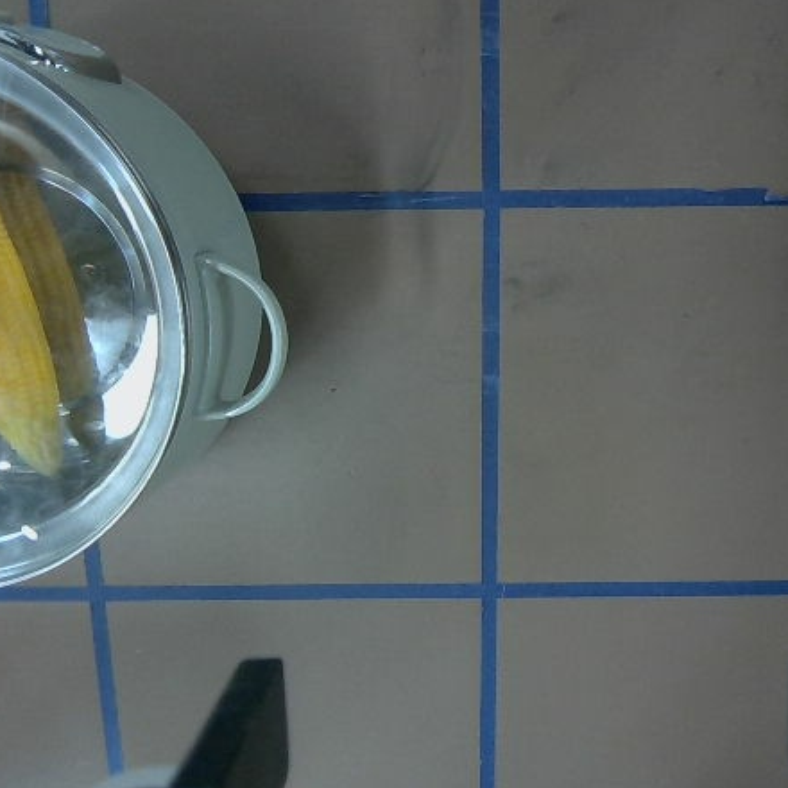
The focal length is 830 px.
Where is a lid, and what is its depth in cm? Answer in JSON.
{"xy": [33, 265], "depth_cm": 40.5}
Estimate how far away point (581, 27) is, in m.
0.443
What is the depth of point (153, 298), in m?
0.346
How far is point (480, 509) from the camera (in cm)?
50.2
